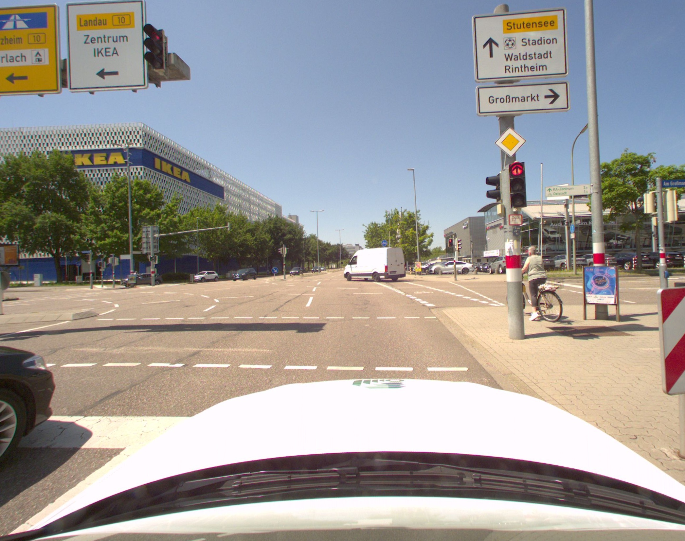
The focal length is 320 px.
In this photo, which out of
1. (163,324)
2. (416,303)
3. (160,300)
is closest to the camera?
(163,324)

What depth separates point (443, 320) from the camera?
25.2 feet

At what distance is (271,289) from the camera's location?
19.2 m

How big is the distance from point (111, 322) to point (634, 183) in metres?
26.5

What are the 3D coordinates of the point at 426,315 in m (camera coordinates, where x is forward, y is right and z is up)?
(8.50, 2.33, -1.21)

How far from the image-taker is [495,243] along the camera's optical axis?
5578 centimetres

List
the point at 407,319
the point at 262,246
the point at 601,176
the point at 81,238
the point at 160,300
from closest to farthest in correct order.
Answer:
1. the point at 407,319
2. the point at 160,300
3. the point at 601,176
4. the point at 81,238
5. the point at 262,246

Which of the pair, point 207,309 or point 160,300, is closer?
point 207,309

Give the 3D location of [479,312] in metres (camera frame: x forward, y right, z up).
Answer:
(8.52, 3.84, -1.16)

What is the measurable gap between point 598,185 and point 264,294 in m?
23.4

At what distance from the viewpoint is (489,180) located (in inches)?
238

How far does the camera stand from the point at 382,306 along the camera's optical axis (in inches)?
406

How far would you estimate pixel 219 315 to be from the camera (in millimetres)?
9959

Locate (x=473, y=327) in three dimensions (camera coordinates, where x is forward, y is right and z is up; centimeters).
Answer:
(677, 291, -124)

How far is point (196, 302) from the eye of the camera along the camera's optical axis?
14.0 meters

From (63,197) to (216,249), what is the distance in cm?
2089

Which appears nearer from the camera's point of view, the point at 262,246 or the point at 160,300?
the point at 160,300

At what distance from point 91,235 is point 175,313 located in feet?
144

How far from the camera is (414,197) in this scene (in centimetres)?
2938

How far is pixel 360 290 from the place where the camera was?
16.3 metres

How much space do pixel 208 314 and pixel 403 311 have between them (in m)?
5.82

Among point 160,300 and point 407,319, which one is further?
point 160,300

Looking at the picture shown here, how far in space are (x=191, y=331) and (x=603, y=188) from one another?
23.6m
